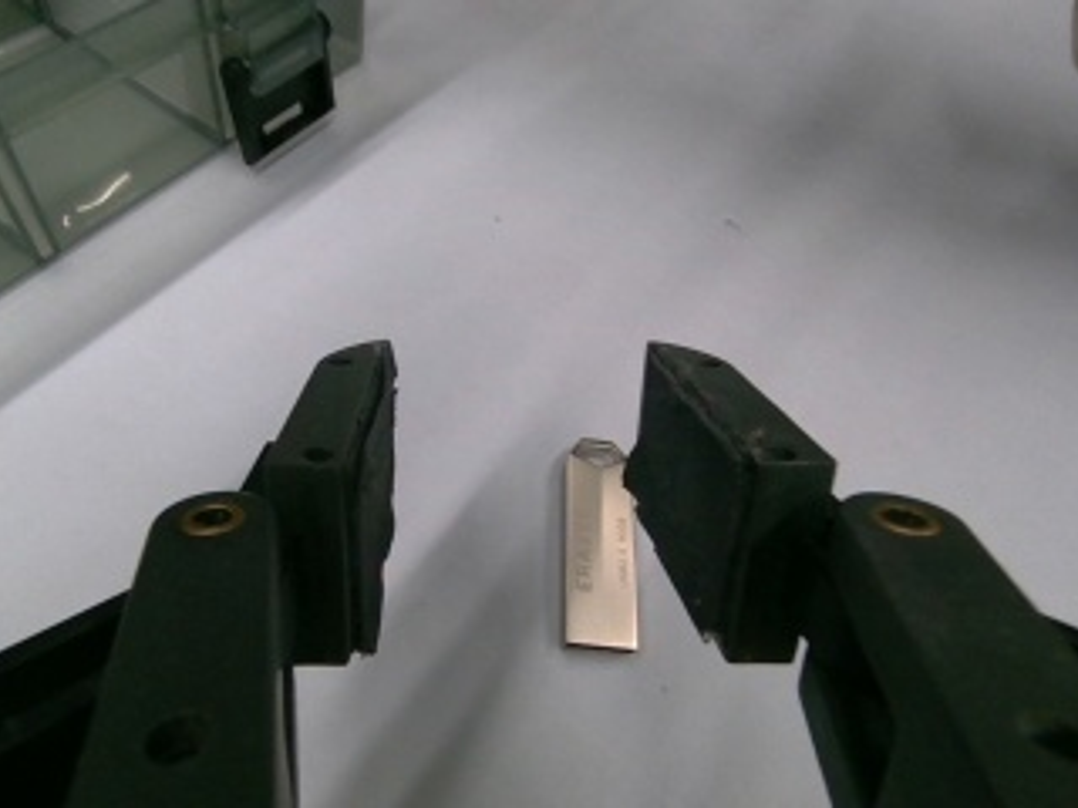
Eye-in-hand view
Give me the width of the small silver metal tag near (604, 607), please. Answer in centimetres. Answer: approx. 1.2 cm
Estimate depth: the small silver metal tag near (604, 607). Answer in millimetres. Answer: approx. 123 mm
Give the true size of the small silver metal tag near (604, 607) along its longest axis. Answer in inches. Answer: approx. 1.5 in
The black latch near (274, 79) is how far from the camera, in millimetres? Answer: approx. 153 mm
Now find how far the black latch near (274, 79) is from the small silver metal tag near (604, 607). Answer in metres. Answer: approx. 0.124 m
